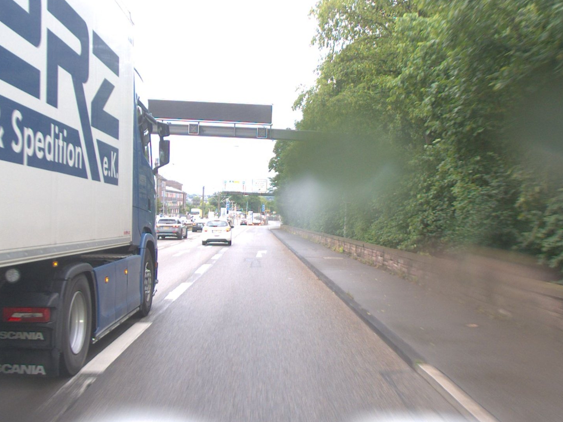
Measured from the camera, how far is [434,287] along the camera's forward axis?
43.9 ft

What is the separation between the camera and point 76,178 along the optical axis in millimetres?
5848

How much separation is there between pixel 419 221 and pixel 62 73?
41.3ft

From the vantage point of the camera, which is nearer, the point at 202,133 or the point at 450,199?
the point at 450,199

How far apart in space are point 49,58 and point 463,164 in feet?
32.0

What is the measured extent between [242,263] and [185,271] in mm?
3959

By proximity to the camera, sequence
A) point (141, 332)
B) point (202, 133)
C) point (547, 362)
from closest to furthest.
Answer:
1. point (547, 362)
2. point (141, 332)
3. point (202, 133)

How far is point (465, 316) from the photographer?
9.85 m

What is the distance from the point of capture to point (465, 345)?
7546mm

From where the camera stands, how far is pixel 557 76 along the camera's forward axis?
8223mm

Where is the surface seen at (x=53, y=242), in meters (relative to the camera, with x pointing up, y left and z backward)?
(-0.25, 1.90, -5.24)

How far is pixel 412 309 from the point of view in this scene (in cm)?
1065

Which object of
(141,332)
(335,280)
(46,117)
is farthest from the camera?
(335,280)

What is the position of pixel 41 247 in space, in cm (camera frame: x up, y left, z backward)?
(-28, 190, -499)

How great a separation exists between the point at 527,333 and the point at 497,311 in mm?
1427

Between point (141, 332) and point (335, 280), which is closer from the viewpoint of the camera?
point (141, 332)

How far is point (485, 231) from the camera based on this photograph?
11999 mm

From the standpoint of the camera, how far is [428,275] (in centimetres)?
1370

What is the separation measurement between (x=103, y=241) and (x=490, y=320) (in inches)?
229

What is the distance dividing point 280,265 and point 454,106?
9.70 metres

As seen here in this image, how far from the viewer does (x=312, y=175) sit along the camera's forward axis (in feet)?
136

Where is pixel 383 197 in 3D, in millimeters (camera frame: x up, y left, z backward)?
(460, -3685, -22819)

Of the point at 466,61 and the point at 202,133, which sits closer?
the point at 466,61
